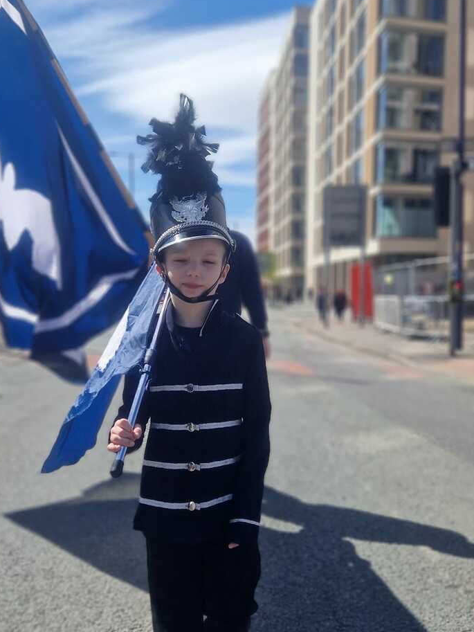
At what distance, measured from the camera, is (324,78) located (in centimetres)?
5771

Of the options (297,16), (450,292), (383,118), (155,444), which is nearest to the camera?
(155,444)

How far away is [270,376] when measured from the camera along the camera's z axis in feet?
37.4

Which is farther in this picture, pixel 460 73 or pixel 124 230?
pixel 460 73

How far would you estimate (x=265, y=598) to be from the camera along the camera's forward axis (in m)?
3.16

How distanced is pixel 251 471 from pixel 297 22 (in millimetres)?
80440

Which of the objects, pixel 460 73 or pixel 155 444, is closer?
pixel 155 444

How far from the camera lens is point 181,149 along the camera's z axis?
2.29 metres

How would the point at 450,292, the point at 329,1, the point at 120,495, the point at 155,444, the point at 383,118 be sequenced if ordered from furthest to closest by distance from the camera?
the point at 329,1, the point at 383,118, the point at 450,292, the point at 120,495, the point at 155,444

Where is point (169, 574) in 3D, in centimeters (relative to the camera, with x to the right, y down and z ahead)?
(-21, 81, 208)

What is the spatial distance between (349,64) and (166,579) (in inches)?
2058

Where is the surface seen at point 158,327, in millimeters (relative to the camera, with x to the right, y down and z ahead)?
(-257, 40, 2218)

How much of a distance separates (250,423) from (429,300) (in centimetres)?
1977

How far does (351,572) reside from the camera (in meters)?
3.47

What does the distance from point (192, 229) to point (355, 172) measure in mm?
47745

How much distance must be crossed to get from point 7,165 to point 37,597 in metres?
2.56

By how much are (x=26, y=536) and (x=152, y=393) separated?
231cm

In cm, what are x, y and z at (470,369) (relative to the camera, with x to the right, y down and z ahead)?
(436, 101, 1305)

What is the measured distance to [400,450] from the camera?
20.6 feet

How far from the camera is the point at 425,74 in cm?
4256

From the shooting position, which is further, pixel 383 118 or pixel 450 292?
pixel 383 118

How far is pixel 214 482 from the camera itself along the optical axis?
84.8 inches

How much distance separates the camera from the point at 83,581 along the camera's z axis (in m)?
3.34
